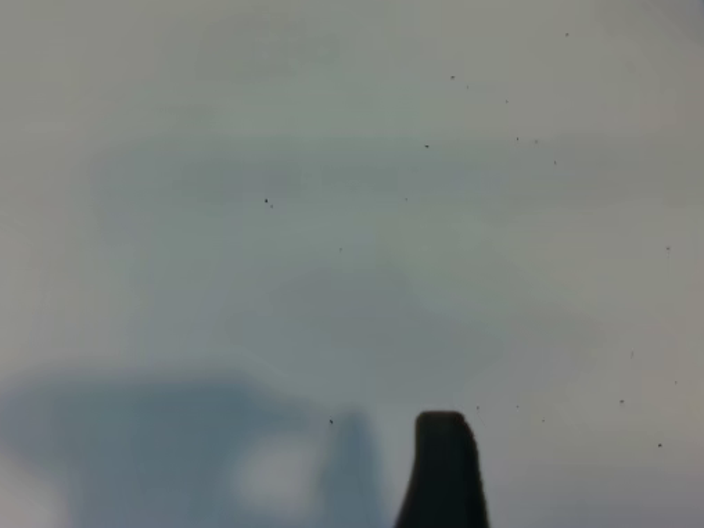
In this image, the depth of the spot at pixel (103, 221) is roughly 32 centimeters.
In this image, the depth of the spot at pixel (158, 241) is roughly 32 centimeters.
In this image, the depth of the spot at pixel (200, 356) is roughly 30 centimeters.
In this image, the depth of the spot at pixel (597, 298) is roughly 32 centimeters.
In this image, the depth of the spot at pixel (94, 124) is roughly 34 centimeters.
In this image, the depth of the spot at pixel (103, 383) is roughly 30 centimeters.
